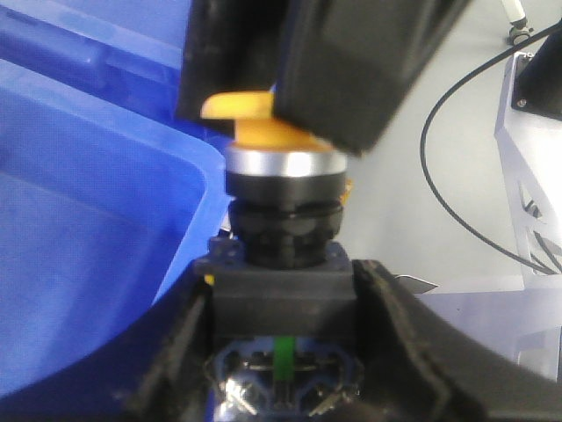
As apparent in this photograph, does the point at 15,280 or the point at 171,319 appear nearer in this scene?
the point at 171,319

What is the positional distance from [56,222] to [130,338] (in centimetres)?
33.5

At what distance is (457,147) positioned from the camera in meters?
1.15

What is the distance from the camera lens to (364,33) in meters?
0.07

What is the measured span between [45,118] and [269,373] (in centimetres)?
21.9

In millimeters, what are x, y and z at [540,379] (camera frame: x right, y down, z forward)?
(39, 28, 65)

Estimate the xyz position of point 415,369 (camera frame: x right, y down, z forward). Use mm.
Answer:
(22, 30, 72)

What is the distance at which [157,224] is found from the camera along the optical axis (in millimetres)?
365

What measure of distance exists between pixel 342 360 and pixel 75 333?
0.999 feet

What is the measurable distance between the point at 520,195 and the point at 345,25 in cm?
46.8

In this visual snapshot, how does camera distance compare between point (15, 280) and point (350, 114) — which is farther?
point (15, 280)

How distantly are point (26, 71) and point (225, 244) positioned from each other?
199 mm

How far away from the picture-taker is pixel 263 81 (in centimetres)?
13.7

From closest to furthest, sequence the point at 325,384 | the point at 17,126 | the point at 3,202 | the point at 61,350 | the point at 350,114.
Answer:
the point at 350,114
the point at 325,384
the point at 17,126
the point at 61,350
the point at 3,202

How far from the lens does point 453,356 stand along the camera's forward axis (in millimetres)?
71

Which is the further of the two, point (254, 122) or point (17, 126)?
point (17, 126)

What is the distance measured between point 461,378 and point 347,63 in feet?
0.17

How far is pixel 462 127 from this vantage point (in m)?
1.17

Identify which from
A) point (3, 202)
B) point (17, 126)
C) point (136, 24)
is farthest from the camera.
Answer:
point (136, 24)

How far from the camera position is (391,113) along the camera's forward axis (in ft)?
0.26

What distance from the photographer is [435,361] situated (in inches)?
2.73

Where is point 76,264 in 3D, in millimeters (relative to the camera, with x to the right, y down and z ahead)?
(-170, 60, 359)

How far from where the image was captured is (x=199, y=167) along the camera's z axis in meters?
0.23
